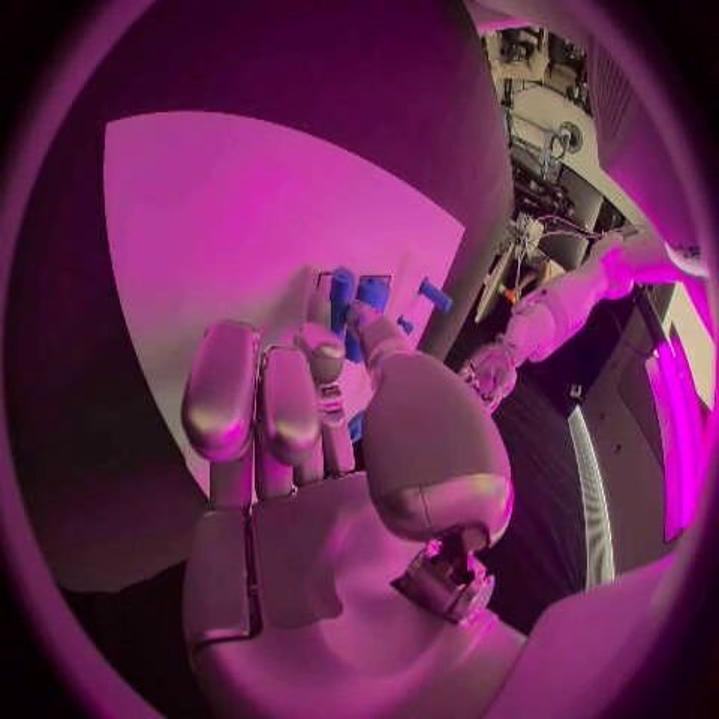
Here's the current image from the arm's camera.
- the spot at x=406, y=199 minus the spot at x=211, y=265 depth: 73 mm
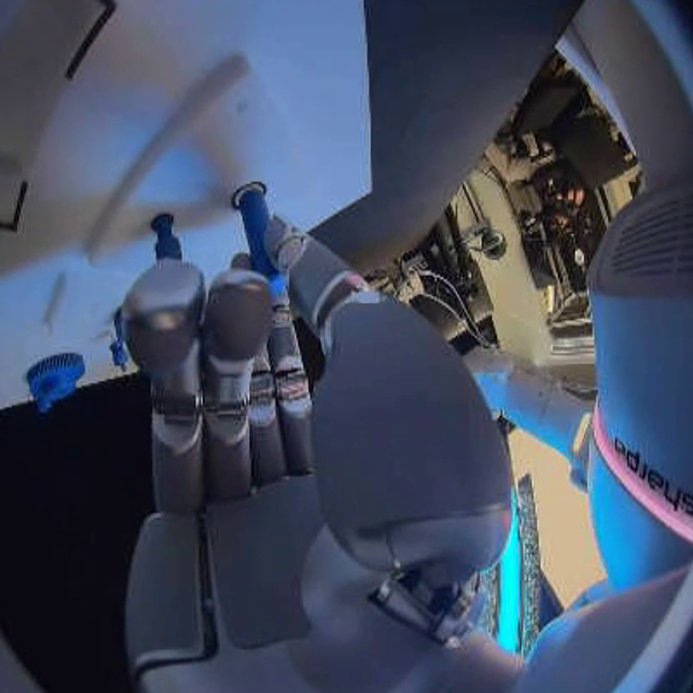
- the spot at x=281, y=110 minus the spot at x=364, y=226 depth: -210 mm
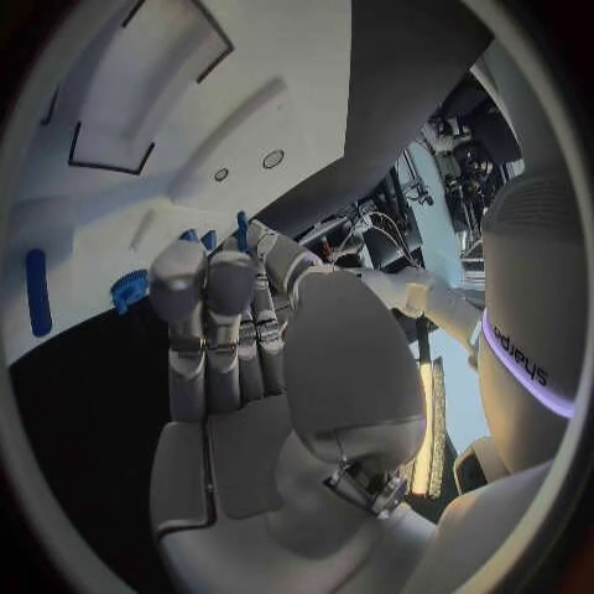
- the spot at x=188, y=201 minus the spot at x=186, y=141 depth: 51 mm
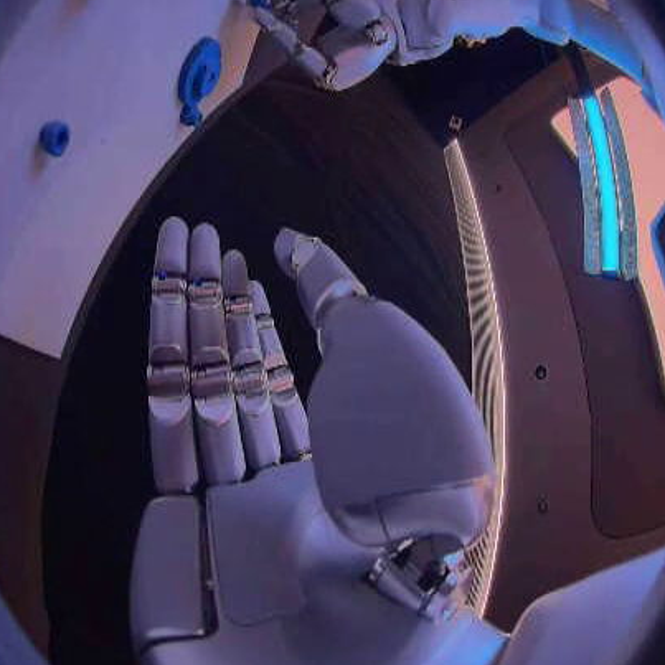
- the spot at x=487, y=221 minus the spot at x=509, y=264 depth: 277 mm
